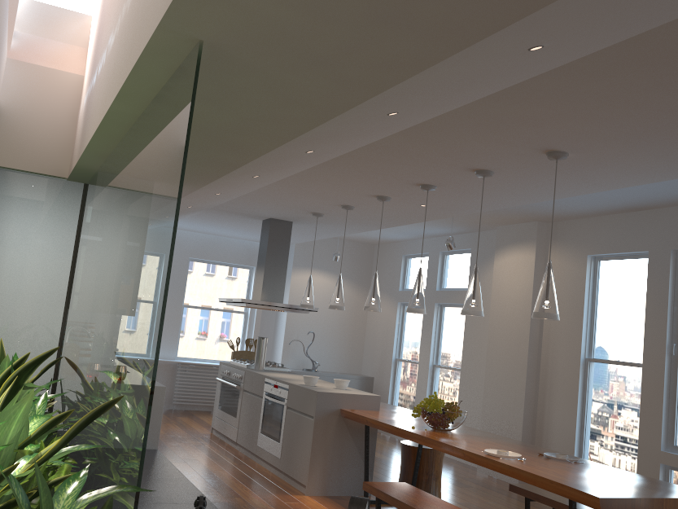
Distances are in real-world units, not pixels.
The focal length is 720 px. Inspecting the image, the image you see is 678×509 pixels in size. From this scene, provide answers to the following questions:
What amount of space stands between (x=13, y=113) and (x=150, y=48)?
335cm

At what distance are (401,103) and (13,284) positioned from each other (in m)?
3.67

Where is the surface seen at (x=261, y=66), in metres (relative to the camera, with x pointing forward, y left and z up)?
(2.64, 0.28, 0.69)

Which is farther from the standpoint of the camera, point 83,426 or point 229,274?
point 229,274

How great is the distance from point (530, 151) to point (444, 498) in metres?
3.43

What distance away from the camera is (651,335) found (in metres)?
6.20

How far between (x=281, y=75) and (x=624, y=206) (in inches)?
181

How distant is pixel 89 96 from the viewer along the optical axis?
15.7 ft

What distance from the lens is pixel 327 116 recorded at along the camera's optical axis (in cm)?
318

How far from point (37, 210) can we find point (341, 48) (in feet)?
12.9

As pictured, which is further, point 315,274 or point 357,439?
point 315,274

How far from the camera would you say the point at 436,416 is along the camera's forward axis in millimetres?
5201

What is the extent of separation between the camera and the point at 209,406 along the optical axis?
10.5m

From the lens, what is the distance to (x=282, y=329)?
10546mm

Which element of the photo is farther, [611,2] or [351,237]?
[351,237]

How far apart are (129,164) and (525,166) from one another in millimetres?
2504

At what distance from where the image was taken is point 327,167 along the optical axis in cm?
534

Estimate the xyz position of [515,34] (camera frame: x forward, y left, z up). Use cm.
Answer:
(221, -55, 68)

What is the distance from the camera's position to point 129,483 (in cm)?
240

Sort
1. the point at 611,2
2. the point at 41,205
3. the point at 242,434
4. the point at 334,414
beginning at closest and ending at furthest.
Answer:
the point at 611,2
the point at 41,205
the point at 334,414
the point at 242,434

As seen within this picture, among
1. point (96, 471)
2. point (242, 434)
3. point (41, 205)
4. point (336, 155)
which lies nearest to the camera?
point (96, 471)

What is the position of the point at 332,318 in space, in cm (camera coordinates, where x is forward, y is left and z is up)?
(1079, 10, -95)

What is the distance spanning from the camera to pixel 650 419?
240 inches
